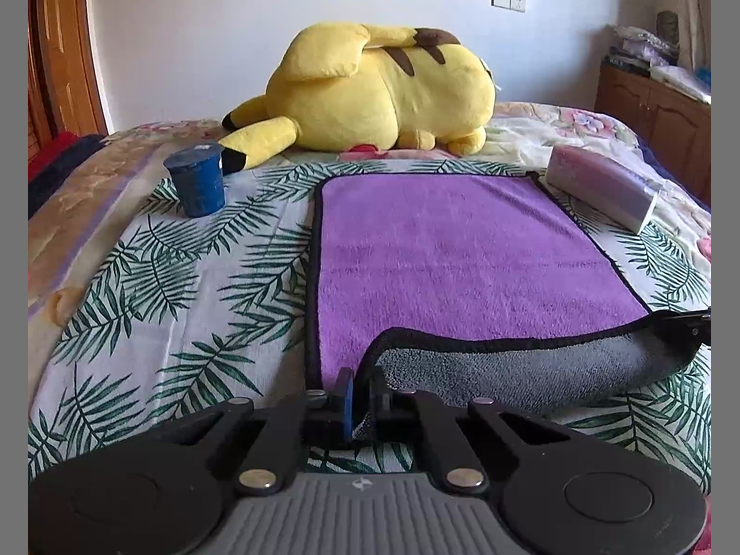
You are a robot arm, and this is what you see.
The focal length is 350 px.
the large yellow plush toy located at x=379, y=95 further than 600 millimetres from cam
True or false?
False.
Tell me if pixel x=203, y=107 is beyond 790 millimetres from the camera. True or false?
True.
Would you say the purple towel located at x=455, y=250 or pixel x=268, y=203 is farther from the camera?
Pixel x=268, y=203.
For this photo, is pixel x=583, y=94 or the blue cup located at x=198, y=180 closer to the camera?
The blue cup located at x=198, y=180.
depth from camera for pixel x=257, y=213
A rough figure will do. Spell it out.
Three hundred twenty-nine millimetres.
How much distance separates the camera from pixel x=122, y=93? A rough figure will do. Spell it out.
One thousand one hundred thirty-six millimetres.
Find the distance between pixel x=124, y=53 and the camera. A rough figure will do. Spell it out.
One thousand fifteen millimetres.
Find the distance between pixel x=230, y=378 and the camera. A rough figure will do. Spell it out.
One hundred seventy-seven millimetres.
